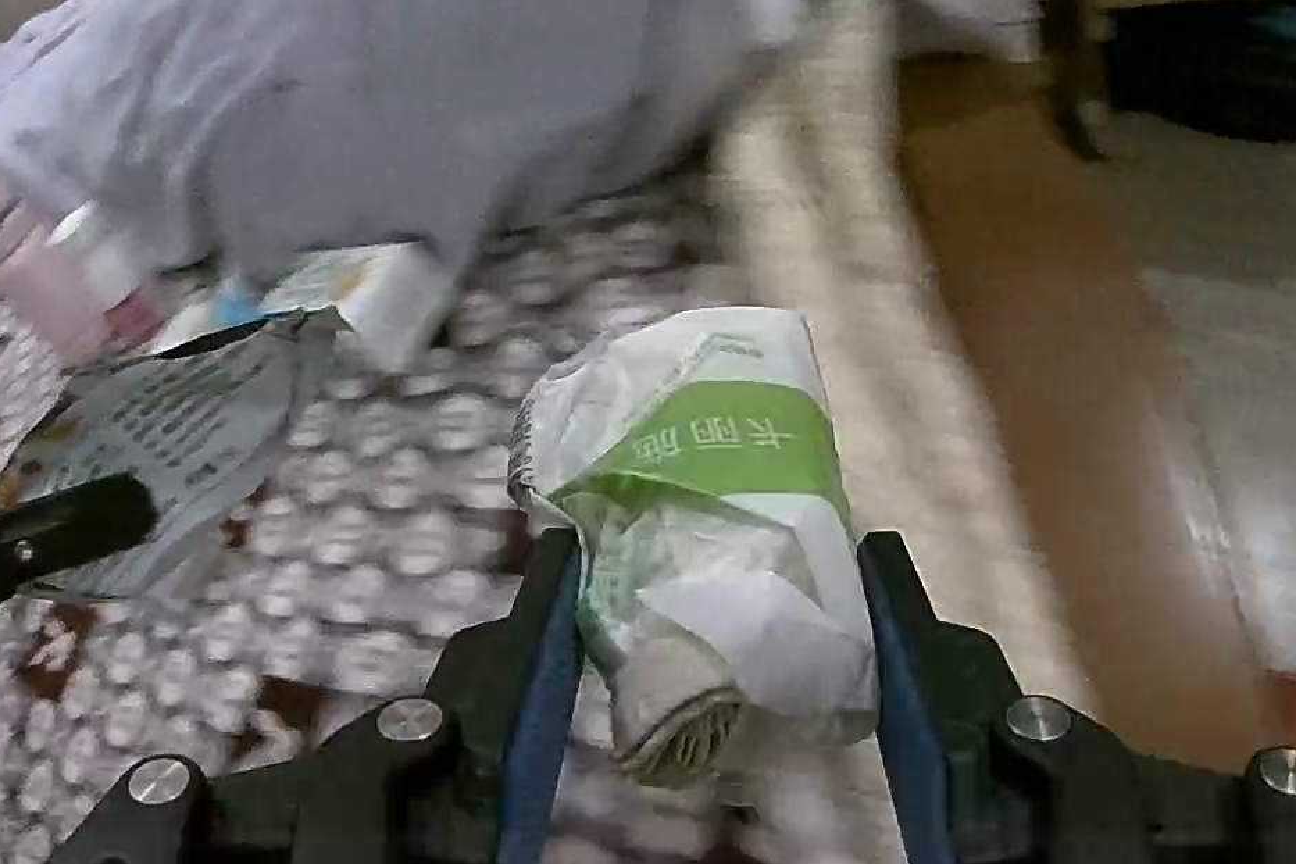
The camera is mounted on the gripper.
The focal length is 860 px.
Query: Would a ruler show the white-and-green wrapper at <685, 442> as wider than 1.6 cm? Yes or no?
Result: Yes.
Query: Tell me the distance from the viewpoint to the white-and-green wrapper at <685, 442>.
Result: 11.4 cm.
